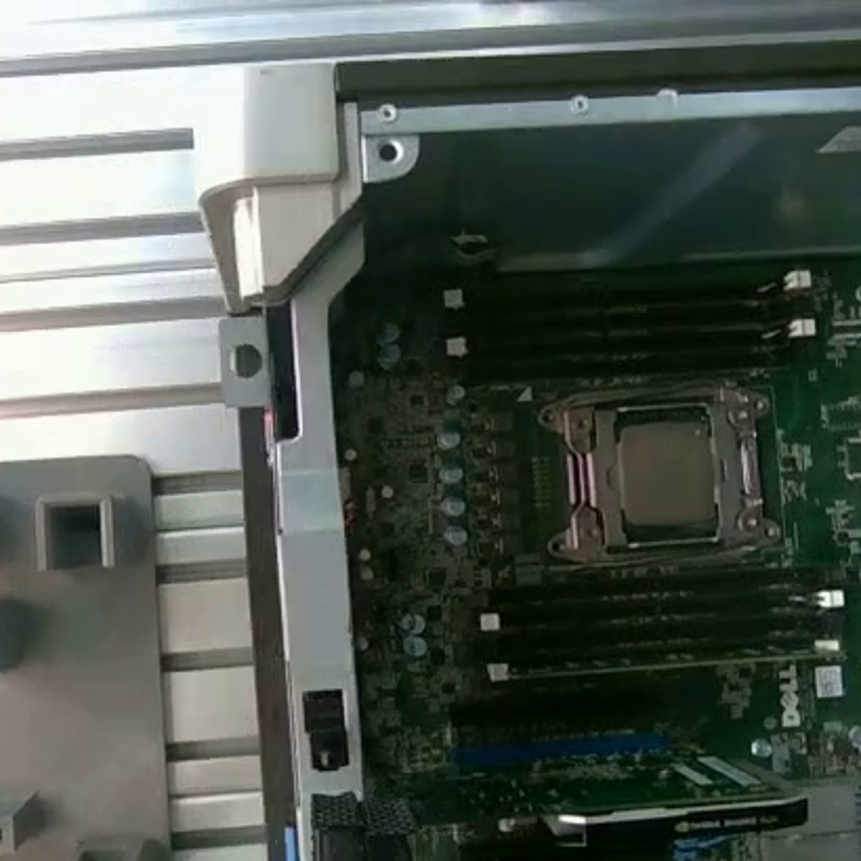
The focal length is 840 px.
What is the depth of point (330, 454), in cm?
22.2
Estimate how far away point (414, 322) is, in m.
0.359
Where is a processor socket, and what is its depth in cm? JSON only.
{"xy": [662, 460], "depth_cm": 35.4}
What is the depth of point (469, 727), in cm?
35.3
